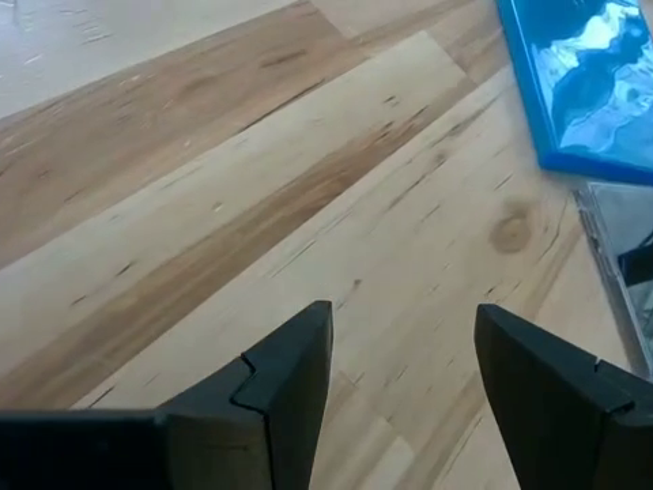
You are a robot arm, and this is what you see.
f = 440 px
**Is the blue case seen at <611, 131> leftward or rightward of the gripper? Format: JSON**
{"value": "right"}

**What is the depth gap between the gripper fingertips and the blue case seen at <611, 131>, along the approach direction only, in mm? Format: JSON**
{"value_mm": 177}

